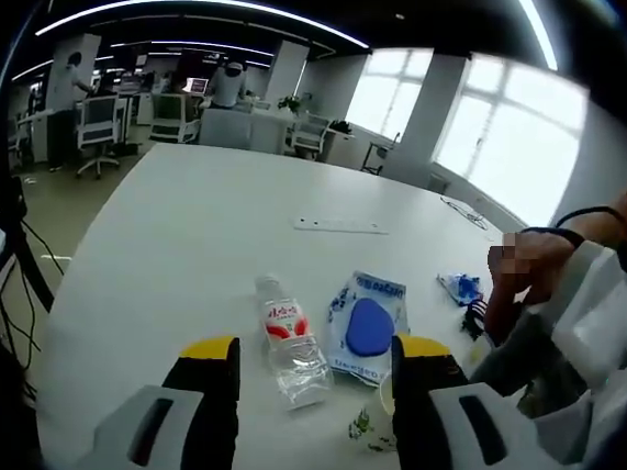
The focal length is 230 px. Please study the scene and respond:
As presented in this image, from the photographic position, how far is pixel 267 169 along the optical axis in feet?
2.591

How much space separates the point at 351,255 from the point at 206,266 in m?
0.290

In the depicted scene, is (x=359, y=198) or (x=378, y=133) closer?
(x=359, y=198)

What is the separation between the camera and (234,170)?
0.694m

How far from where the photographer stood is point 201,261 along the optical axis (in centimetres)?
33.3

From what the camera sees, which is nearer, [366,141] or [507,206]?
[507,206]

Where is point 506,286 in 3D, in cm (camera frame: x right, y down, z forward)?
(11.8, 3.1, 10.2)

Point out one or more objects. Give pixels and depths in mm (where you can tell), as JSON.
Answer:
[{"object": "flat blue-and-white packet", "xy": [367, 286], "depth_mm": 389}, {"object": "white table", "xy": [211, 228], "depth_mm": 410}, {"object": "clear plastic bottle", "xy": [289, 344]}]

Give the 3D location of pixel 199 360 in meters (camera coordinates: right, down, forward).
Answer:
(-0.048, 0.053, 0.078)

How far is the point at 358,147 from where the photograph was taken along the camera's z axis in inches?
137.04

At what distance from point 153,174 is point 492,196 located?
2776mm

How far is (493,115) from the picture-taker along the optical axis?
1777 millimetres

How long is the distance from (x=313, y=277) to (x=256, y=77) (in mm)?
6484

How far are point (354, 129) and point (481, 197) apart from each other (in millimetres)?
2736

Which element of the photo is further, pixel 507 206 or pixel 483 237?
pixel 507 206

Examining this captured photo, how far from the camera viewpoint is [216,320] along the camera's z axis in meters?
0.259

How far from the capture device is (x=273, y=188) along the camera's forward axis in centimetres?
65.8

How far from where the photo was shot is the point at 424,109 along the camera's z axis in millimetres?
2602
